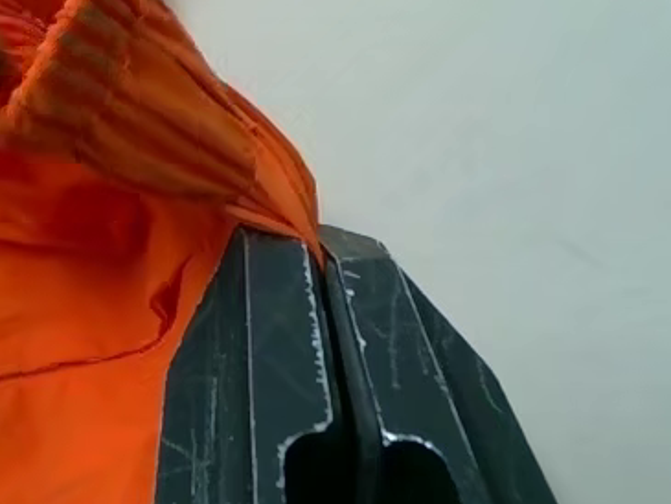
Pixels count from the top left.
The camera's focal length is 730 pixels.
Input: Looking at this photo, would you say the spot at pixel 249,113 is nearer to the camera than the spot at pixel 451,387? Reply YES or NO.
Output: NO.
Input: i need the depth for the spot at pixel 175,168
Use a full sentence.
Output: The depth of the spot at pixel 175,168 is 7.8 cm.
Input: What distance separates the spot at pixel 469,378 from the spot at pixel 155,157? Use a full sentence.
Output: The straight-line distance between the spot at pixel 469,378 and the spot at pixel 155,157 is 3.9 cm.
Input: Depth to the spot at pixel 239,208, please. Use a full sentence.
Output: In this image, the depth of the spot at pixel 239,208 is roughly 8.1 cm.
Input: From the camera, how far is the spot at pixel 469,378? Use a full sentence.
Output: The camera sees the spot at pixel 469,378 at a depth of 6.7 cm.
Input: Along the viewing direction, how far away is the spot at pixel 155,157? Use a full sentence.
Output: Seen from the camera, the spot at pixel 155,157 lies at a depth of 7.6 cm.
